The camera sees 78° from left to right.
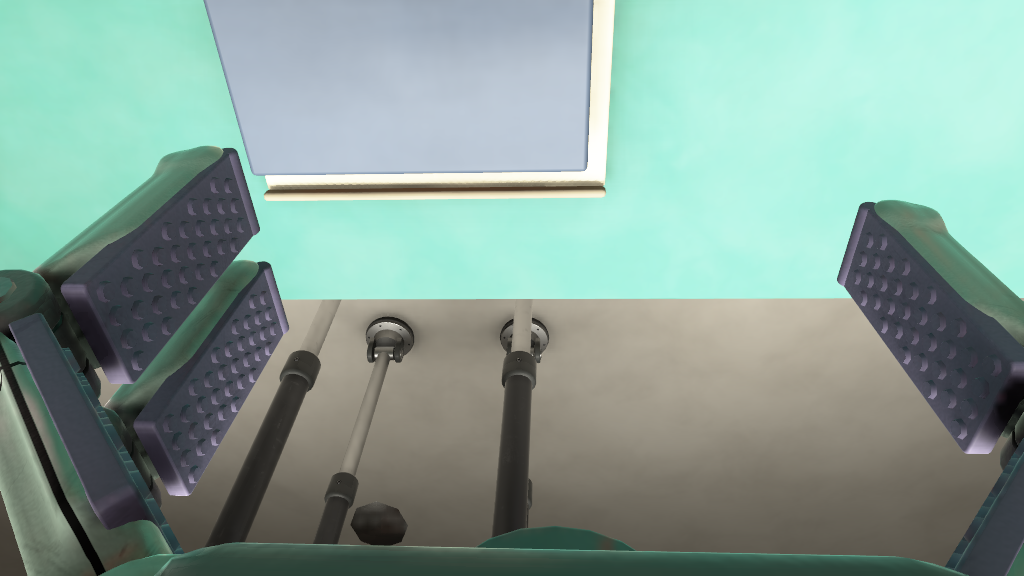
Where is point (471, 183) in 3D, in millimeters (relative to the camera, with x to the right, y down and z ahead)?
(-18, -46, 278)

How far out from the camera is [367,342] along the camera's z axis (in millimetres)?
1284

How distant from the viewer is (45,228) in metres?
0.31

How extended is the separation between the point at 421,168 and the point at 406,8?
0.06m

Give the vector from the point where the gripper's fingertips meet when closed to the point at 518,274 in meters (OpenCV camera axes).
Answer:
(-0.005, 0.003, 0.180)

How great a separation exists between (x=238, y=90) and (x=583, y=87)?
0.12 metres

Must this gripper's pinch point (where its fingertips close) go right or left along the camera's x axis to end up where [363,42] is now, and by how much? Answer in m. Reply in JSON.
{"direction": "left", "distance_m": 0.058}

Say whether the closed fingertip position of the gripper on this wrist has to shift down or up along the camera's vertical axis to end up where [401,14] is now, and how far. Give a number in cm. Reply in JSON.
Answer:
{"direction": "up", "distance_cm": 8.1}

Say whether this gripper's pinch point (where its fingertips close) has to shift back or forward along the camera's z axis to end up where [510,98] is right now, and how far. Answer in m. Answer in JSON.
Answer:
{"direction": "forward", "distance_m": 0.093}

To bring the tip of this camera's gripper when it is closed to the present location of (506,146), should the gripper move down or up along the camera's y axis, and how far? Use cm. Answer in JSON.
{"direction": "up", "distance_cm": 4.3}

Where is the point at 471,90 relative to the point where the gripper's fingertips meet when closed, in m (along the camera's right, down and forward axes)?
(-0.022, -0.060, 0.092)

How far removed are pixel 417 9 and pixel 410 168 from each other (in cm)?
5.7

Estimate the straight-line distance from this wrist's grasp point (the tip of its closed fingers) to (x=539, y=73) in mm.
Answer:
109

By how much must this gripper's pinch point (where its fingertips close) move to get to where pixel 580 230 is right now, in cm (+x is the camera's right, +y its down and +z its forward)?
(2.4, -1.7, 16.4)

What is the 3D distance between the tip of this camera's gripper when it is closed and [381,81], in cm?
12.4

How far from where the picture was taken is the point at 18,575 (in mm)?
1887

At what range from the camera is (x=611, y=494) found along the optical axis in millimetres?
1558

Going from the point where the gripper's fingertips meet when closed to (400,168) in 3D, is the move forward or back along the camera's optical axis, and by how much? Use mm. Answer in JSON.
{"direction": "forward", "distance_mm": 110}

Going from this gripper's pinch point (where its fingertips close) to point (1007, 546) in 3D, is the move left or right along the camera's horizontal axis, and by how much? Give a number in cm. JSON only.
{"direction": "right", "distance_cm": 4.1}

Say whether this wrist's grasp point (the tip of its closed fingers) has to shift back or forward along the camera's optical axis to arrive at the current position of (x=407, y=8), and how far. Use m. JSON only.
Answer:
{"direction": "forward", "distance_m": 0.078}
